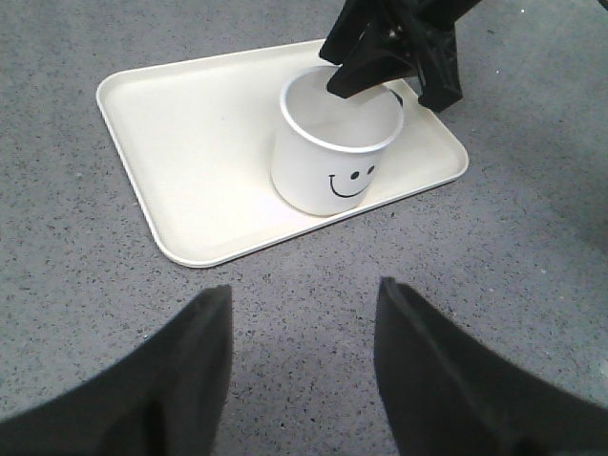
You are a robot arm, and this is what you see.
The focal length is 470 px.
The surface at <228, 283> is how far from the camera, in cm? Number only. 34.5
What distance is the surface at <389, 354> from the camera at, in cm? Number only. 10.9
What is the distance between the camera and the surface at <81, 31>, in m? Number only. 0.474
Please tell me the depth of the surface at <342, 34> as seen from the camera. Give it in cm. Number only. 33.9
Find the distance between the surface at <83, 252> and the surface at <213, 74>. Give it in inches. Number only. 8.9
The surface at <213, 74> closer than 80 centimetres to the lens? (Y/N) Y
